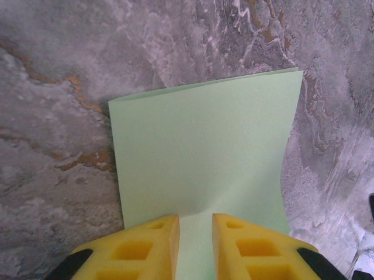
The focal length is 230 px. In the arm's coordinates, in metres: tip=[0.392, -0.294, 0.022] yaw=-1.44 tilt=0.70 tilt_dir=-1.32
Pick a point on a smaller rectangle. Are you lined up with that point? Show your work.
Smaller rectangle: at (204, 157)
Where the gripper would land if it went straight down: (188, 222)
Gap right in the picture ≈ 0.008 m
Gap up in the picture ≈ 0.028 m
Picture right, in the arm's axes = (cos(yaw), sin(yaw)) = (cos(-1.44), sin(-1.44)) = (0.130, -0.991)
Picture up, in the arm's axes = (-sin(yaw), cos(yaw)) = (0.991, 0.130)
Move = gap right × picture right + gap up × picture up = 0.008 × (0.130, -0.991) + 0.028 × (0.991, 0.130) = (0.029, -0.004) m
Target = tip + move = (0.392, -0.294) + (0.029, -0.004) = (0.421, -0.298) m
Distance to move = √(0.029² + (-0.004)²) = 0.029 m
Lined up (within 0.02 m)? 0.029 ≥ 0.02, so no
